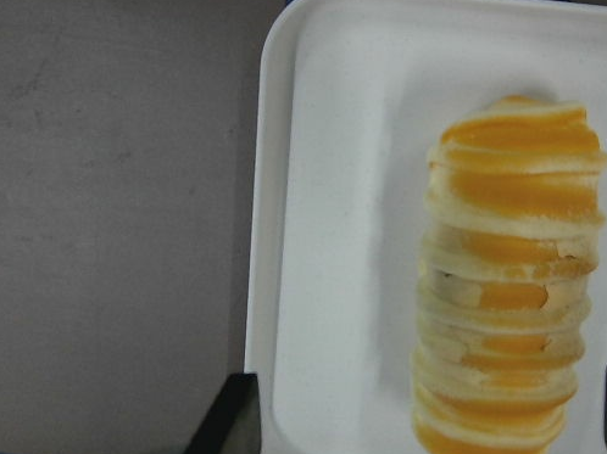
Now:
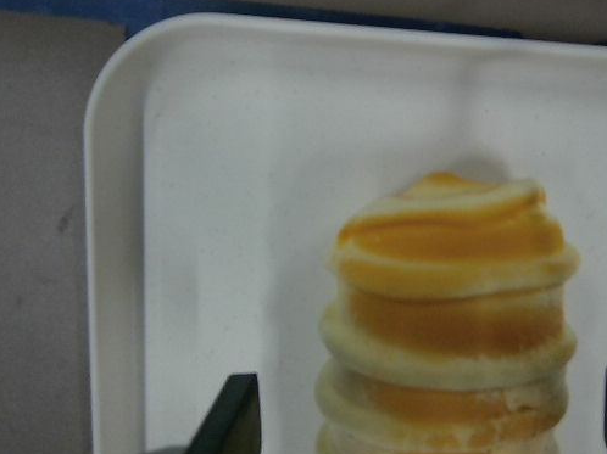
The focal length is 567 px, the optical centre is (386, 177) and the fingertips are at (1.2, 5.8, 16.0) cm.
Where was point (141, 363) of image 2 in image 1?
[281, 240]
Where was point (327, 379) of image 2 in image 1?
[429, 239]
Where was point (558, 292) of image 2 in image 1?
[595, 180]
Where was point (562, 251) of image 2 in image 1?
[598, 150]
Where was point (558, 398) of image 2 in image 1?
[592, 255]
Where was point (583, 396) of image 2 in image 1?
out of view
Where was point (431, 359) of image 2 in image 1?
[509, 216]
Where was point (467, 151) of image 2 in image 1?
[528, 84]
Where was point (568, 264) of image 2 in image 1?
[602, 159]
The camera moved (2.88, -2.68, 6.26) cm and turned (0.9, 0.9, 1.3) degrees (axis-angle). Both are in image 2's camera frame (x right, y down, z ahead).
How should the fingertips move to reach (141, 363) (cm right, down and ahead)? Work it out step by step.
In image 1: (281, 240)
Lens distortion: small
Corrected for the turn = (281, 240) rotated by (-0.9, -0.9, -1.3) degrees = (273, 252)
Disparity in x = 273 - 141 = 132 px
Pixels from centre = 273 - 386 = -113 px
Depth = (focal length × move right - pixels from centre × move ahead) / disparity = (567 × 2.88 - (-113) × 6.26) / 132 = (1632.96 - (-707.38)) / 132 = 2340.34 / 132 = 17.7 cm
Right of the camera = (x - centre x) × depth / focal length = (141 - 386) × 17.7 / 567 = -7.6 cm
Down from the camera = (y - centre y) × depth / focal length = (363 - 177) × 17.7 / 567 = 5.8 cm
Offset = (right, down, depth) - fingertips = (-7.6, 5.8, 17.7) - (1.2, 5.8, 16.0) = (-8.8, 0.0, 1.7) cm
Is that point where the fingertips would close? no
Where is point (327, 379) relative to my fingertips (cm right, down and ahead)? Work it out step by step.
In image 1: (429, 239)
Lens distortion: small
Corrected for the turn = (429, 239) rotated by (-0.9, -0.9, -1.3) degrees = (422, 247)
Disparity in y = 247 - 379 = -132 px
Pixels from centre = 247 - 177 = 70 px
Depth = (focal length × move down - pixels from centre × move ahead) / disparity = (567 × (-2.68) - 70 × 6.26) / (-132) = (-1519.56 - 438.2) / (-132) = -1957.76 / (-132) = 14.8 cm
Right of the camera = (x - centre x) × depth / focal length = (327 - 386) × 14.8 / 567 = -1.5 cm
Down from the camera = (y - centre y) × depth / focal length = (379 - 177) × 14.8 / 567 = 5.3 cm
Offset = (right, down, depth) - fingertips = (-1.5, 5.3, 14.8) - (1.2, 5.8, 16.0) = (-2.7, -0.5, -1.2) cm
Is that point where the fingertips would close? maybe
